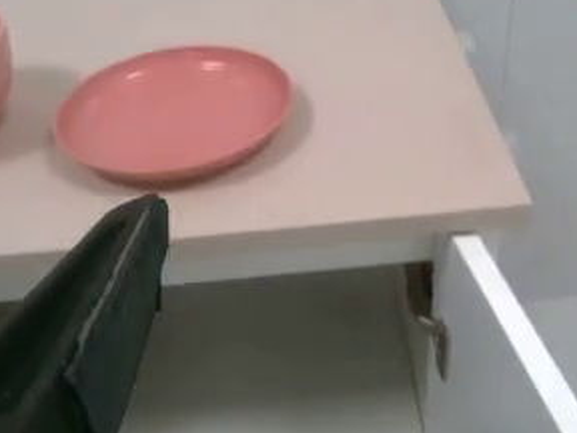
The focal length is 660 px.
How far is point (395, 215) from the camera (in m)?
0.417
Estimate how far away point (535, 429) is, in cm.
35.9
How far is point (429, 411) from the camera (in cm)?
62.9
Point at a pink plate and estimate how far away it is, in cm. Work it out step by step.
Pixel: (173, 113)
Endpoints: (56, 127), (289, 101)
Span in pixels = sqrt((289 - 56)**2 + (127 - 101)**2) = 234 px
Actual span ~ 16.1 cm
Distance = focal length * actual span / span in pixels = 660 * 16.1 / 234 = 45.4 cm
